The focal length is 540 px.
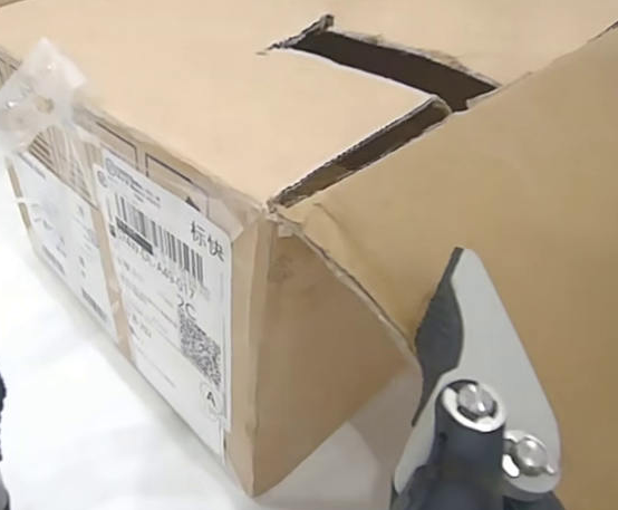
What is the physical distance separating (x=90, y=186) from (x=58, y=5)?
0.124 m

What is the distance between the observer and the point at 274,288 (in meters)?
0.163

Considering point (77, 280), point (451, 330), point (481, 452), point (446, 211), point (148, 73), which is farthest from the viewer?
point (77, 280)

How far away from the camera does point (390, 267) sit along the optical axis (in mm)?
144

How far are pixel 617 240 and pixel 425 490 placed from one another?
125mm

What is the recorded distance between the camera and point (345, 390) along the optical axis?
249mm

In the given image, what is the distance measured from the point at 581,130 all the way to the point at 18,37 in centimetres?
24.1

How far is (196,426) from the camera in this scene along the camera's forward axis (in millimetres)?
254

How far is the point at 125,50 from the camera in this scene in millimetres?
216

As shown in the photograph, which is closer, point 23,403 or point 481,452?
point 481,452

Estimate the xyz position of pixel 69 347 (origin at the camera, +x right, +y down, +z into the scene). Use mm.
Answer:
(-138, 55, 294)

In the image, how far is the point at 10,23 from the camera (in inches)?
9.63

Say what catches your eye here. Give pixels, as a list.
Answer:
- plastic strip (27, 98)

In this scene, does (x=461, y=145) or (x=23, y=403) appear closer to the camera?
(x=461, y=145)

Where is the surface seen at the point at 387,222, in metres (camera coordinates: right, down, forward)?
(0.021, -0.009, 0.150)

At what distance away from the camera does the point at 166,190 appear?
0.175m

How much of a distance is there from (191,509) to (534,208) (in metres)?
0.186

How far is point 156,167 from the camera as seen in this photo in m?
0.172
